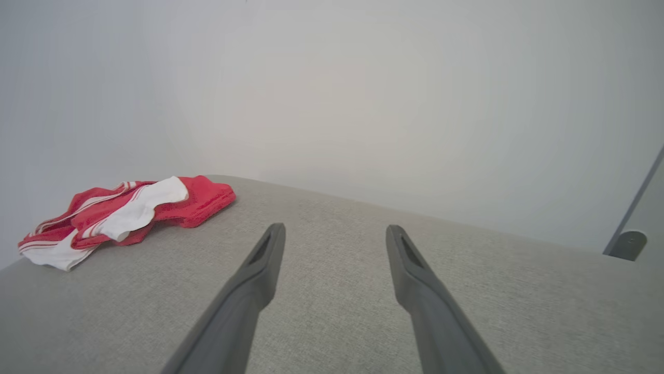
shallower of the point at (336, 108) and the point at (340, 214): The point at (340, 214)
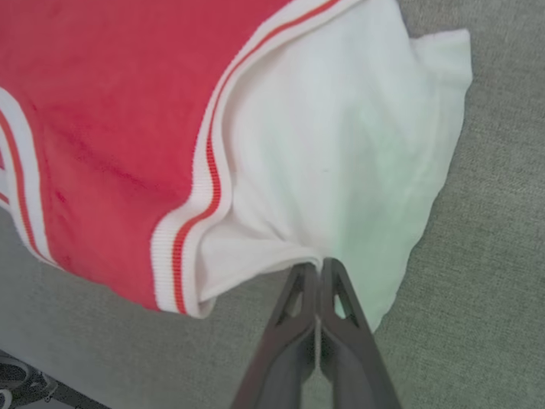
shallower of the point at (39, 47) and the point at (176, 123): The point at (176, 123)
